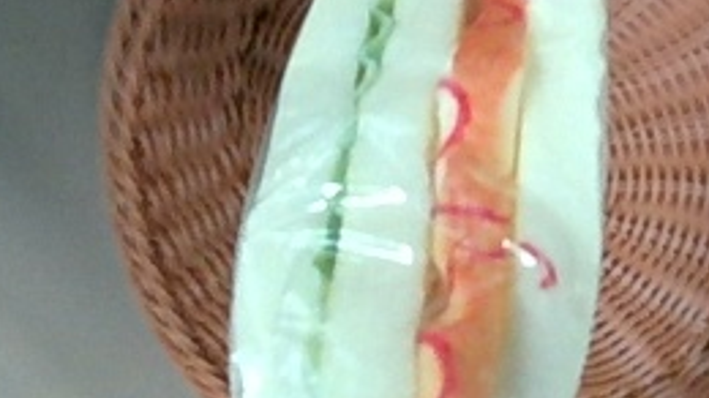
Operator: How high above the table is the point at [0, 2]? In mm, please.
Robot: 0 millimetres
